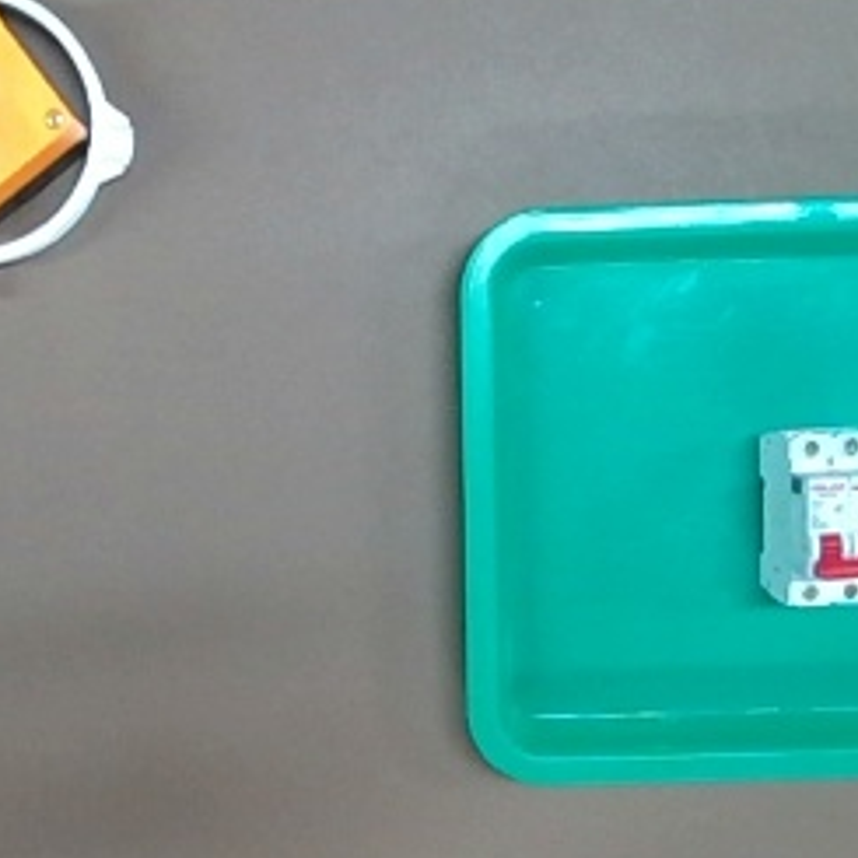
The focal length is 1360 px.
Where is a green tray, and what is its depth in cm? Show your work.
Pixel: (621, 670)
Edges: (837, 200), (850, 775)
Apparent size = √((850 − 837)² + (775 − 200)²) = 575 px
Physical size ≈ 26.2 cm
Depth = focal length × physical size / apparent size = 1360 × 26.2 / 575 = 62.0 cm
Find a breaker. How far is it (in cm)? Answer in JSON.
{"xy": [824, 520], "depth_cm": 57.6}
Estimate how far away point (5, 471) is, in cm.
65.1
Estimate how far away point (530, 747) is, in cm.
63.5
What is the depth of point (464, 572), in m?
0.650
